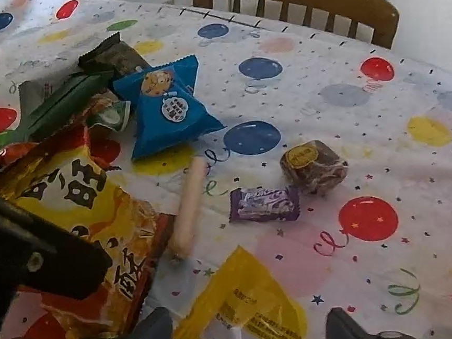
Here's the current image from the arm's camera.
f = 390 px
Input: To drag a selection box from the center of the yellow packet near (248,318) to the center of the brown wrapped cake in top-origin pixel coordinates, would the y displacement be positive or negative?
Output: Negative
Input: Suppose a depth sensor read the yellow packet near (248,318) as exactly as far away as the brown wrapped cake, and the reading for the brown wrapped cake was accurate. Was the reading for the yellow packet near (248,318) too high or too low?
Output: Too high
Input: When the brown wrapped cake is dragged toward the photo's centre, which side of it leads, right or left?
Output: Left
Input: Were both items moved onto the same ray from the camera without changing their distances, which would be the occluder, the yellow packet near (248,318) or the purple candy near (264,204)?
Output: The yellow packet
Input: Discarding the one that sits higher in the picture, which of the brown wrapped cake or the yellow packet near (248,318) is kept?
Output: The yellow packet
